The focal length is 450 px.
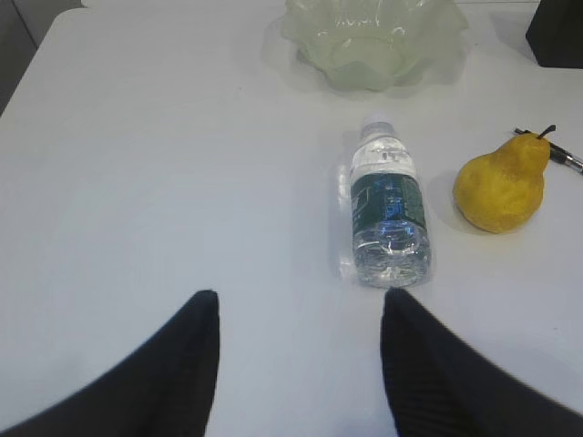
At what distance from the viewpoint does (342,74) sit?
49.7 centimetres

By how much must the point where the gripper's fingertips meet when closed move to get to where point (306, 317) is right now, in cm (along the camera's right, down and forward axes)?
(1.0, 6.0, 24.1)

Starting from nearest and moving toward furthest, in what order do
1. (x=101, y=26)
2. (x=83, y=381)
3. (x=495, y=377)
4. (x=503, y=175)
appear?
(x=495, y=377) → (x=83, y=381) → (x=503, y=175) → (x=101, y=26)

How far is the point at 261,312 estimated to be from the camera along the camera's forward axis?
1.196 feet

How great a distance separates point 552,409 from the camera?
0.221ft

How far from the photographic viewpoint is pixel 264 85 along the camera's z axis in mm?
545

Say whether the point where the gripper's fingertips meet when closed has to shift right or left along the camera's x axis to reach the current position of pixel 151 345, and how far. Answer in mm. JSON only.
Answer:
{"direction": "left", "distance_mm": 30}

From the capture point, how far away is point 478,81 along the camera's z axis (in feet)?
1.78

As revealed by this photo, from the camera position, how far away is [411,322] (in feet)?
0.32

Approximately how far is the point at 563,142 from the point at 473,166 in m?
0.16

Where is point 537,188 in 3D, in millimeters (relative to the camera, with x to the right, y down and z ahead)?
(205, -13, 376)

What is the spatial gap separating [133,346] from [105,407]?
30.6 cm

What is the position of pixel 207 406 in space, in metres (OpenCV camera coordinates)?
(-0.020, 0.048, 0.108)

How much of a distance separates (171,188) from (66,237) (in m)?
0.10

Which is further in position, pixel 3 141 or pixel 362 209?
pixel 3 141

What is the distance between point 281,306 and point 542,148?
244 mm

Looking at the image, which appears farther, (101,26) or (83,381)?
(101,26)

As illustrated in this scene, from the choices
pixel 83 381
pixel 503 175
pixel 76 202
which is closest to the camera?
pixel 83 381

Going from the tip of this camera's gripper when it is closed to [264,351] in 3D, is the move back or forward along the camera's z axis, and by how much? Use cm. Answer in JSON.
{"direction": "forward", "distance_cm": 22.4}

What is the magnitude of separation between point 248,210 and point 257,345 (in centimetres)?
13.2

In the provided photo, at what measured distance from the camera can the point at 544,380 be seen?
1.087 ft

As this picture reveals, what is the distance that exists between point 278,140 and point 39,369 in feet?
0.98

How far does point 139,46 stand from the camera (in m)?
0.59

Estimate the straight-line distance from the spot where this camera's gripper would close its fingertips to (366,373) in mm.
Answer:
240

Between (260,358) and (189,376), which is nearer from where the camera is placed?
(189,376)

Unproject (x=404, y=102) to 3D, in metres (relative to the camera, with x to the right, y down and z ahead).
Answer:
(0.131, -0.118, 0.523)

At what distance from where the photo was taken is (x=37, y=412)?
1.048ft
